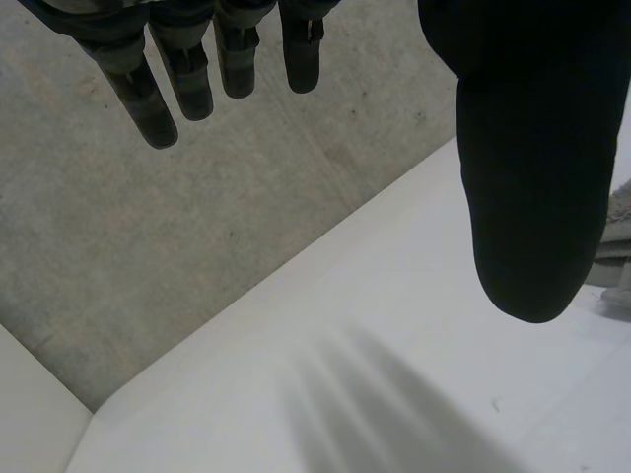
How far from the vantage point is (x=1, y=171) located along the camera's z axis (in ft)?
1.860

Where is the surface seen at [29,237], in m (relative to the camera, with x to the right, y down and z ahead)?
(-0.440, -0.003, 0.587)

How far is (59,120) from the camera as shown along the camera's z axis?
1.902ft

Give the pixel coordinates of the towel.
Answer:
(620, 222)

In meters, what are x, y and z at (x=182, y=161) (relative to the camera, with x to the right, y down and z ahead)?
(-0.220, -0.130, 0.635)

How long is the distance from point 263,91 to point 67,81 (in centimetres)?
29.6

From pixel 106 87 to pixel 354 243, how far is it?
1.479 feet

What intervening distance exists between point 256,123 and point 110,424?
0.512 metres

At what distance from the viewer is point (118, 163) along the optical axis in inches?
23.98

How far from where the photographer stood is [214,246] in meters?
0.665

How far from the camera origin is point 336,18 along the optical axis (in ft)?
2.224

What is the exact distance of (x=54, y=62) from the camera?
56.9cm

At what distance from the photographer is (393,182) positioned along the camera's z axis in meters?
0.745

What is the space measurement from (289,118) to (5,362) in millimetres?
562

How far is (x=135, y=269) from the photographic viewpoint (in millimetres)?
634
